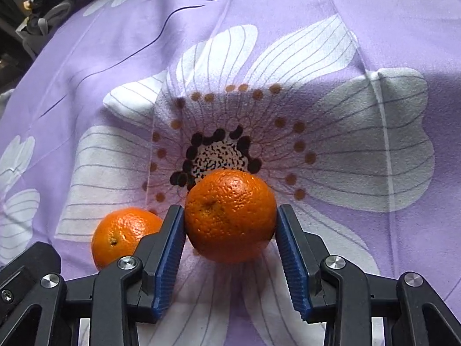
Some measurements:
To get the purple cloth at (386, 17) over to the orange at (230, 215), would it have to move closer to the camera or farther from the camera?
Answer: closer
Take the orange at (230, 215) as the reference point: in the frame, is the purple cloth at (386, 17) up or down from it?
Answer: up
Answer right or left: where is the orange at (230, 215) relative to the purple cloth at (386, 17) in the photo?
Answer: left
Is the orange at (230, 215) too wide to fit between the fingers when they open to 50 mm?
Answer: no
